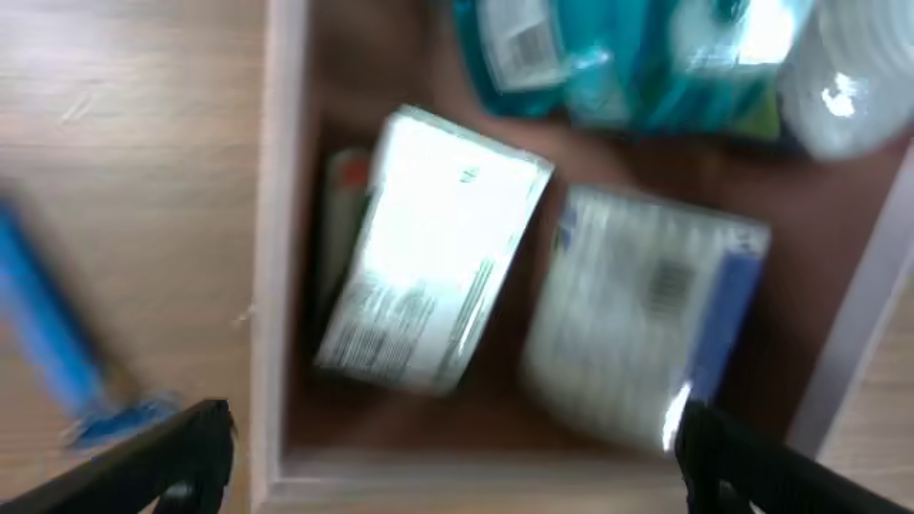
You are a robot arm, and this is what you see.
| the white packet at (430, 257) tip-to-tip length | 9.2 centimetres. |
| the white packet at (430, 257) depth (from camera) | 15.2 centimetres. |
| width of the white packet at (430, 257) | 5.0 centimetres. |
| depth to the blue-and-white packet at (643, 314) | 16.6 centimetres. |
